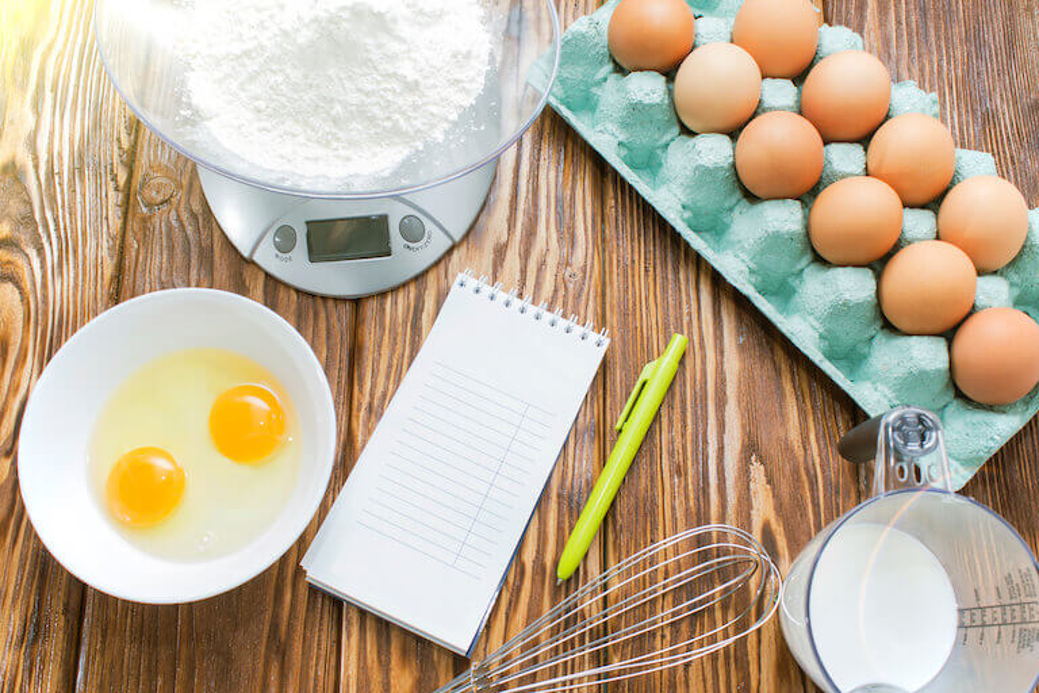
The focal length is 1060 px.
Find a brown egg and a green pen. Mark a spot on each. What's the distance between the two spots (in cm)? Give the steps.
Brown egg: pixel (855, 221), depth ≈ 51.5 cm
Green pen: pixel (621, 451), depth ≈ 53.6 cm
Difference in the image plane ≈ 16.0 cm
Depth difference = 53.6 - 51.5 = 2.1 cm
Distance = √(difference in the image plane² + depth difference²) = √(16.0² + 2.1²) = 16.1 cm
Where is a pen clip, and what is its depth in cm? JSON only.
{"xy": [636, 393], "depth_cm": 54.7}
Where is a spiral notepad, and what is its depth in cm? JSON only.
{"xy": [457, 464], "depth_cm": 53.7}
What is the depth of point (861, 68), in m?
0.530
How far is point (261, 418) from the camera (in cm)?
50.9
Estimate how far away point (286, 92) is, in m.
0.478
